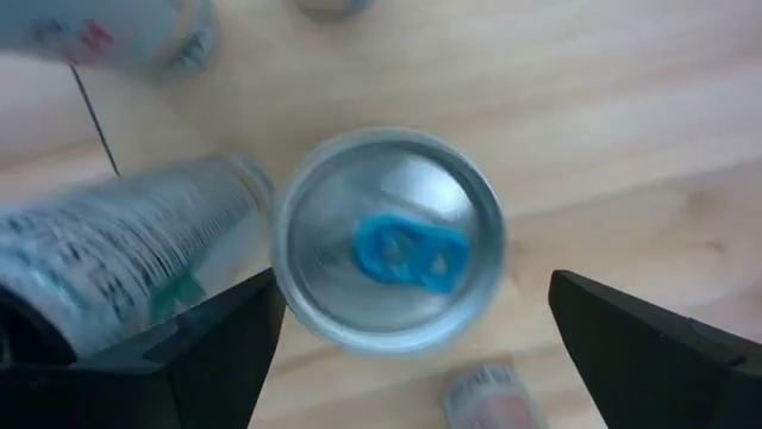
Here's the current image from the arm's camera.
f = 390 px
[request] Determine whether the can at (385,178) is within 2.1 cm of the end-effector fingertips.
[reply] no
